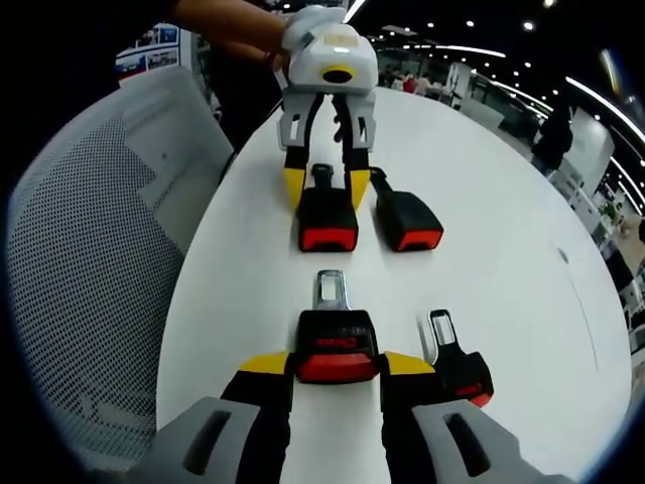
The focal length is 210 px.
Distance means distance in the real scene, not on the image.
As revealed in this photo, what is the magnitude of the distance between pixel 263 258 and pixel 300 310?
0.060 m

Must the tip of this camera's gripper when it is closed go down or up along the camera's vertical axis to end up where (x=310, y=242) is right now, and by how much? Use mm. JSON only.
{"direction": "up", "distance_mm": 67}

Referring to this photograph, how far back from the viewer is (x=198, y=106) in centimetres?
23.4

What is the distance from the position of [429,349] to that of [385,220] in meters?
0.132

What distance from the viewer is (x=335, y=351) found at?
11.0 centimetres

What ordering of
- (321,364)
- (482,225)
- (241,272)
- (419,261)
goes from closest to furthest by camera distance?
(321,364) < (241,272) < (419,261) < (482,225)

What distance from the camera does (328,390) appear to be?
0.405 feet

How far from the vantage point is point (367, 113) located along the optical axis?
0.612ft

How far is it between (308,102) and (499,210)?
1.159ft

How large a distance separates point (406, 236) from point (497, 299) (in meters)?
0.134

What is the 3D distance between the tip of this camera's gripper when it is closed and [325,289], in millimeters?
49

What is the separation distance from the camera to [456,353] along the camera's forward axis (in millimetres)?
118

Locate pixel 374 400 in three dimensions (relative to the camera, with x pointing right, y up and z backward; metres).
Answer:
(0.032, -0.107, -0.120)

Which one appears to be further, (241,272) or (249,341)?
(241,272)

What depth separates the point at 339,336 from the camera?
0.118 meters

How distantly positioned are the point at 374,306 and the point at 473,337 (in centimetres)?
10.2

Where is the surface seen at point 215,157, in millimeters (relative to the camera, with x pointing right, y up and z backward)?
(-185, 146, -289)

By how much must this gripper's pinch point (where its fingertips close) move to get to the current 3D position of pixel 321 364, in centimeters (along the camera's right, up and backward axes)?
(-0.8, -0.3, 2.0)

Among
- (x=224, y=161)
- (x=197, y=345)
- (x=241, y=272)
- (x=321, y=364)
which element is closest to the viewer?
(x=321, y=364)

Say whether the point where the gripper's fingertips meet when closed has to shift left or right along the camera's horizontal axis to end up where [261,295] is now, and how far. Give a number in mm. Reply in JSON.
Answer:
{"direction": "left", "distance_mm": 59}

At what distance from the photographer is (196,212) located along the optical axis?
0.264m

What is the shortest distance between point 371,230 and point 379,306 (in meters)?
0.086

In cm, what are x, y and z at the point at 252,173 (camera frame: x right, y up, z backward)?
(-11.0, 10.6, -27.8)

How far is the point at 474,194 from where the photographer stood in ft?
1.008

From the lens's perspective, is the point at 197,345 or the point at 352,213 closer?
the point at 197,345

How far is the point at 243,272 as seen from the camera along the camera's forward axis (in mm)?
177

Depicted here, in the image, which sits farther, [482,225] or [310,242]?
[482,225]
